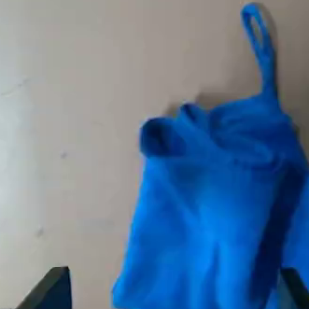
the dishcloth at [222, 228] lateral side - right
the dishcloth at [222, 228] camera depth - 200 mm
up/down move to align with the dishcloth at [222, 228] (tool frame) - 4 mm up
